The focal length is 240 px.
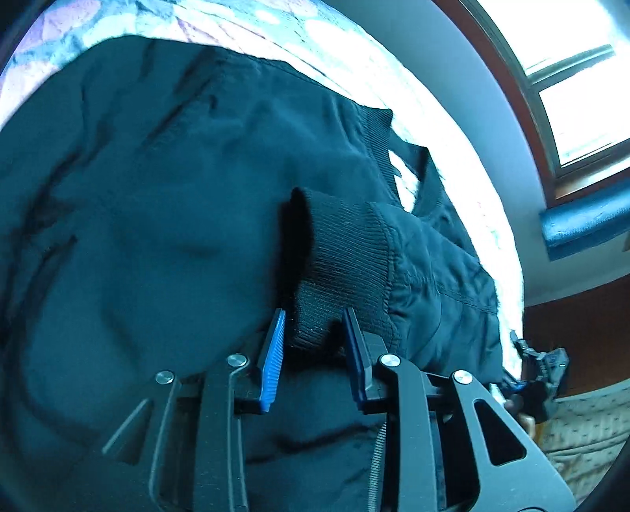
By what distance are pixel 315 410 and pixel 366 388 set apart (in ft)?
0.216

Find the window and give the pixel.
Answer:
[579, 91]

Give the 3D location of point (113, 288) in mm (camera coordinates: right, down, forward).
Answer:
(-81, 13, 72)

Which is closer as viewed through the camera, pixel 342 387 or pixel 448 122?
pixel 342 387

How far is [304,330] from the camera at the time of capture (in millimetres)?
111

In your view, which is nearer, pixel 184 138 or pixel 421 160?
pixel 184 138

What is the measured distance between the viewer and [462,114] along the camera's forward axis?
1.846 ft

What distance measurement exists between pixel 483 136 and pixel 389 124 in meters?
0.666

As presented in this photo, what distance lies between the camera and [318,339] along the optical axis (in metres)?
0.113

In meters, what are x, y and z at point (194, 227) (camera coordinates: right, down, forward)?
(-0.055, -0.013, 0.102)

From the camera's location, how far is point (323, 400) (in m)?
0.117

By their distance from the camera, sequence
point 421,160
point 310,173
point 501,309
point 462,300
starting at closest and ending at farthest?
1. point 310,173
2. point 462,300
3. point 421,160
4. point 501,309

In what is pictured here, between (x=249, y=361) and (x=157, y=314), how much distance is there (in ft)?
0.150

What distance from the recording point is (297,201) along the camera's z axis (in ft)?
0.441

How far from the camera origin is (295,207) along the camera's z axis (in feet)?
0.449

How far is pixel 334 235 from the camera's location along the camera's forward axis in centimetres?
12.4

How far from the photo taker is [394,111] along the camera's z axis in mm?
280
